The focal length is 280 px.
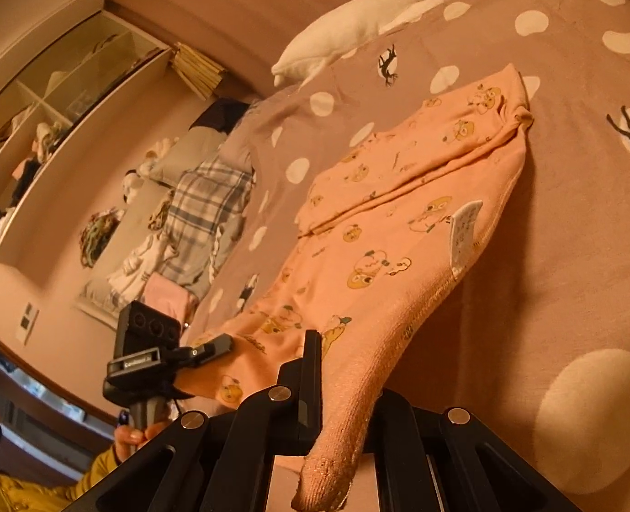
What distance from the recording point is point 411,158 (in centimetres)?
30.5

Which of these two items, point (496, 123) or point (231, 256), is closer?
point (496, 123)

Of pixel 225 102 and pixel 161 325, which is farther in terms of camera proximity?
pixel 225 102

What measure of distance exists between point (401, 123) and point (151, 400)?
0.503 metres

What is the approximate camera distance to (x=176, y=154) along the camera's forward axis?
1.283m

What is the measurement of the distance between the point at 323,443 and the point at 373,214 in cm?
27.3

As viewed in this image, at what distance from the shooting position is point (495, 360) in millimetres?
121

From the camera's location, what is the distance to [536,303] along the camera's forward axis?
118 mm

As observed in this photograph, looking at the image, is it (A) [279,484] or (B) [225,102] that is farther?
(B) [225,102]

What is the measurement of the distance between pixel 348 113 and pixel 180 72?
59.02 inches

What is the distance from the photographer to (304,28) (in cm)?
108.0

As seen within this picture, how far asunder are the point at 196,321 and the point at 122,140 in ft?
4.425

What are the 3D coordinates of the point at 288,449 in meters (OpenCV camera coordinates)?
(-0.008, 0.056, 0.068)

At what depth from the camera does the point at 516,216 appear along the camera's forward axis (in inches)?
6.14

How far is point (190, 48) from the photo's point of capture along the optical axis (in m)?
1.187

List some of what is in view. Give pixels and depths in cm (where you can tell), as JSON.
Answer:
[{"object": "peach garment", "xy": [388, 244], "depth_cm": 25.8}, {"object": "plush goose", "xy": [365, 21]}]

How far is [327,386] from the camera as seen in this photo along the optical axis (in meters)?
0.087

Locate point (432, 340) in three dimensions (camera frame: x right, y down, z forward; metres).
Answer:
(0.075, 0.053, 0.162)
